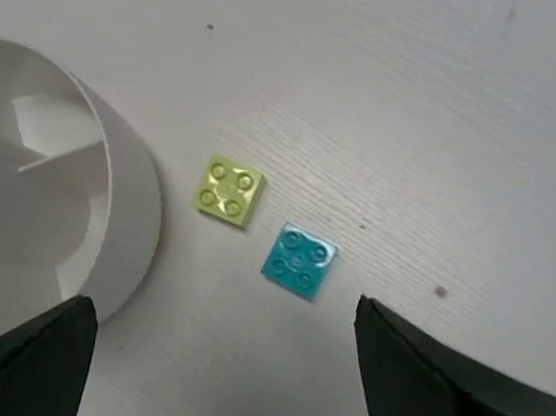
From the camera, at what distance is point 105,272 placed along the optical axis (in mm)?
245

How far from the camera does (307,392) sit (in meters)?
0.294

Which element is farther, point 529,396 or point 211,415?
point 211,415

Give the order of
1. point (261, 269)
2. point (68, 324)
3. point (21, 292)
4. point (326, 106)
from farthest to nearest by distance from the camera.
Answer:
1. point (326, 106)
2. point (261, 269)
3. point (21, 292)
4. point (68, 324)

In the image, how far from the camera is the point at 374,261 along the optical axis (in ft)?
0.988

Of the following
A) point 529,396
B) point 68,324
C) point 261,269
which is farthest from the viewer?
point 261,269

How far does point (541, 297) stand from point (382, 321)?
0.672 feet

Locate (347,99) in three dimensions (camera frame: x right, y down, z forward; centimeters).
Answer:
(4.0, -6.2, 31.7)

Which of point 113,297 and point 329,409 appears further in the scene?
point 329,409

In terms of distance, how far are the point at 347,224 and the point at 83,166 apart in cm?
14.6

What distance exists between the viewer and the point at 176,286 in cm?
31.1

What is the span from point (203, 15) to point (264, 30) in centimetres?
4.0

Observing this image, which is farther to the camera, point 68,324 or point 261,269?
point 261,269

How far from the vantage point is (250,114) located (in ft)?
1.057

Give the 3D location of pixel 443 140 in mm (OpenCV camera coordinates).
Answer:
(93, -37, 307)

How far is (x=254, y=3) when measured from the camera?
0.332 meters

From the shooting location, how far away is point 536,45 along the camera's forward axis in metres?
0.310

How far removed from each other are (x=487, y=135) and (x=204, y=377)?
0.690 feet

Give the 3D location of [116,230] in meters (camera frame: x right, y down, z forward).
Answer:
(-0.074, 0.010, 0.239)

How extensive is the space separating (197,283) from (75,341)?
0.183 m

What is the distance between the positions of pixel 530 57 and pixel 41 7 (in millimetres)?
301

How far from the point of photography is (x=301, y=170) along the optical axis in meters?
0.314

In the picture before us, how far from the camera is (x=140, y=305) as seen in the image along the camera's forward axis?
312 millimetres
